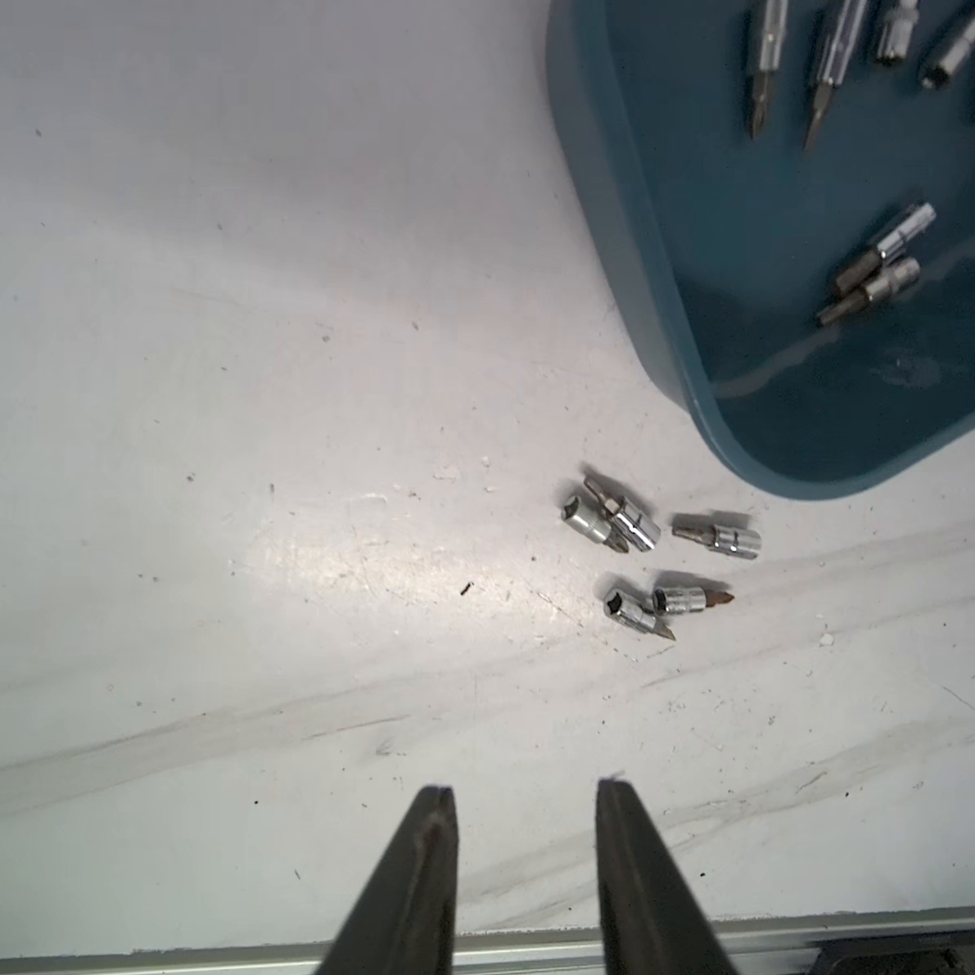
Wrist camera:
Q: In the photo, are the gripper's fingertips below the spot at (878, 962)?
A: No.
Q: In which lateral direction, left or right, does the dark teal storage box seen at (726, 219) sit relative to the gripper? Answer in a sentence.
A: Horizontally, the dark teal storage box seen at (726, 219) is offset from the gripper to the right.
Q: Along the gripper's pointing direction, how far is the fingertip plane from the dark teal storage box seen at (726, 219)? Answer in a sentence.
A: The approach depth from the fingertips to the dark teal storage box seen at (726, 219) is about 0.139 m.
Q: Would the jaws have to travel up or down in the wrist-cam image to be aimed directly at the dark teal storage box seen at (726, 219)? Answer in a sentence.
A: To be aimed dead at the dark teal storage box seen at (726, 219), I should move in my camera view up.
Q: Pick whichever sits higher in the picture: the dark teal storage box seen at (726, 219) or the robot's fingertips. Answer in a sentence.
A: In the picture, the dark teal storage box seen at (726, 219) appears higher than the robot's fingertips.
